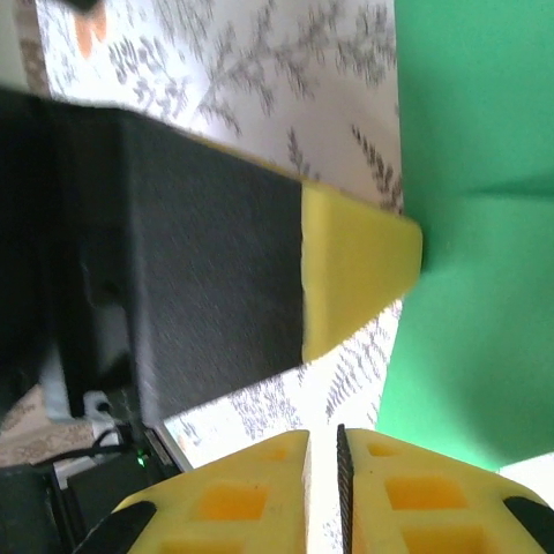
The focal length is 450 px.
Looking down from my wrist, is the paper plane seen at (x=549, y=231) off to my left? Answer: no
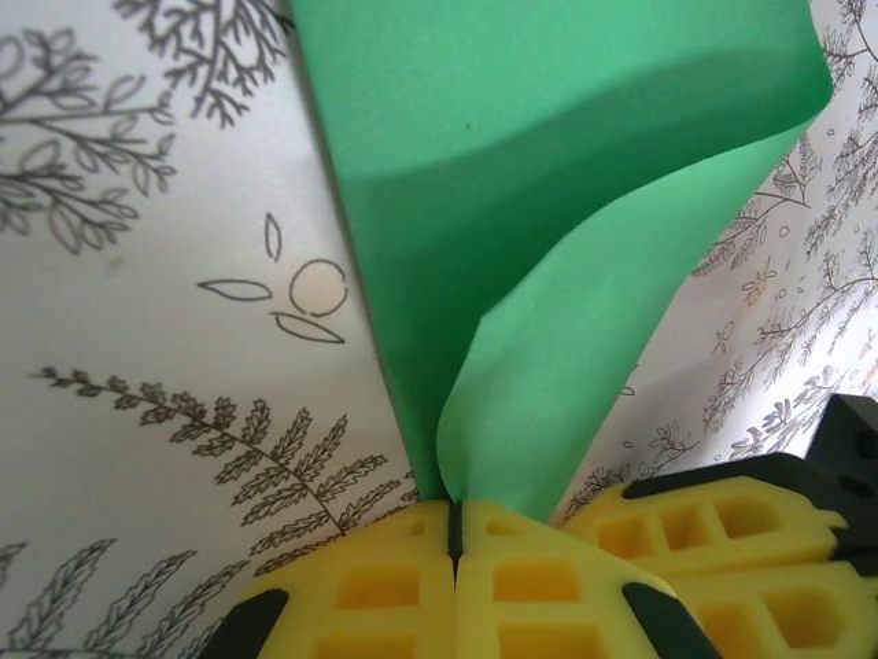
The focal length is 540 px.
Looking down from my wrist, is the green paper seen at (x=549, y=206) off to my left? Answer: no
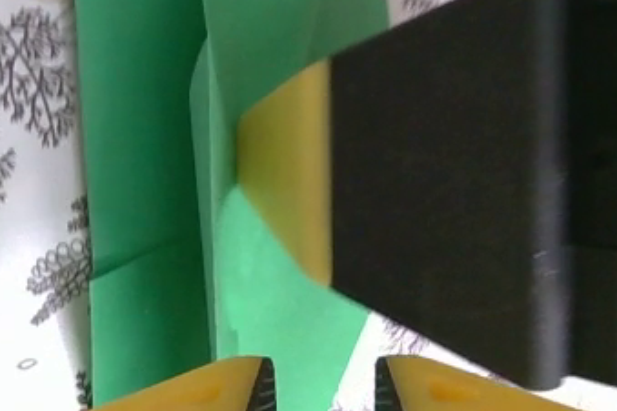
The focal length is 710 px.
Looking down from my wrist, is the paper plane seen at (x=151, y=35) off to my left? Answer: yes
